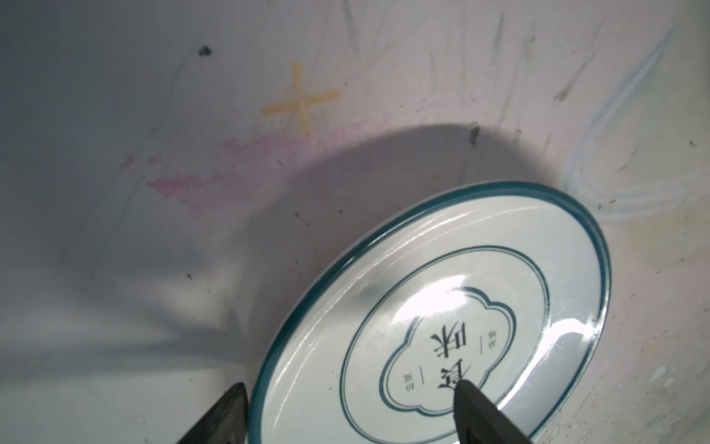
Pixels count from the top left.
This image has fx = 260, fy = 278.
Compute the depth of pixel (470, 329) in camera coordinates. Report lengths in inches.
About 5.0in.
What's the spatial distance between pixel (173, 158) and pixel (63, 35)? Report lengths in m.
About 0.031m.
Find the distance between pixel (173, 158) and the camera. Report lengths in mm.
About 76mm.
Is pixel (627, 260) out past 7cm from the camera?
Yes.
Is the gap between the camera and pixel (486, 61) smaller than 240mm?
Yes.
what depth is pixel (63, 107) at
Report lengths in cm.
About 6.6cm.
